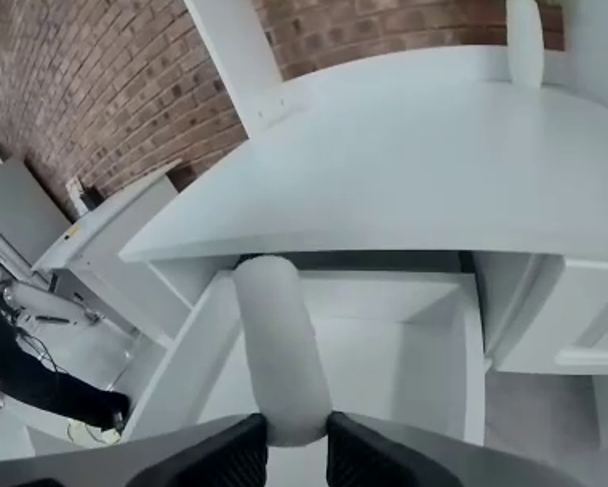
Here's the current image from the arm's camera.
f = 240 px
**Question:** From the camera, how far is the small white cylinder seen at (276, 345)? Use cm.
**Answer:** 10.0

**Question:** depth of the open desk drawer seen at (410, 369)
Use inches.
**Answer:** 9.1

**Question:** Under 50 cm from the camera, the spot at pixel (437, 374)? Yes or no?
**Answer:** Yes.

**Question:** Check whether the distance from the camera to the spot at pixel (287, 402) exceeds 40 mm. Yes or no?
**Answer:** Yes.

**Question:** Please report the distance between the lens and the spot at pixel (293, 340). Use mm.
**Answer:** 102

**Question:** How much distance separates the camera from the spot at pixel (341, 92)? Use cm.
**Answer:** 57.6

